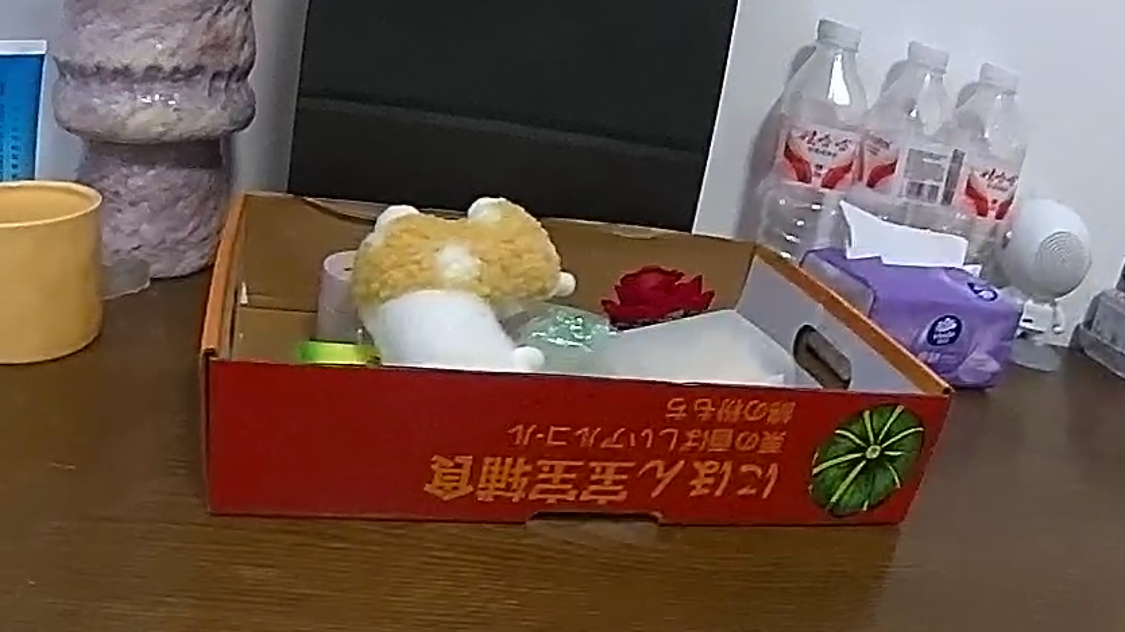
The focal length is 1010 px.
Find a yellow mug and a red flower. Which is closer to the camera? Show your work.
Yellow mug: pixel (4, 258), depth ≈ 46.7 cm
Red flower: pixel (649, 294), depth ≈ 53.4 cm
Comparison: 46.7 < 53.4
Answer: yellow mug
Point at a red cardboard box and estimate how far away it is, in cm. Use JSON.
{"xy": [297, 439], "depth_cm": 38.4}
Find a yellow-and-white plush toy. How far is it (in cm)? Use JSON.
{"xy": [439, 289], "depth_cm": 44.9}
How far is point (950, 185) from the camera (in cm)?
70.0
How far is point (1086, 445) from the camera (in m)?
0.60
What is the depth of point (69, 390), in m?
0.48
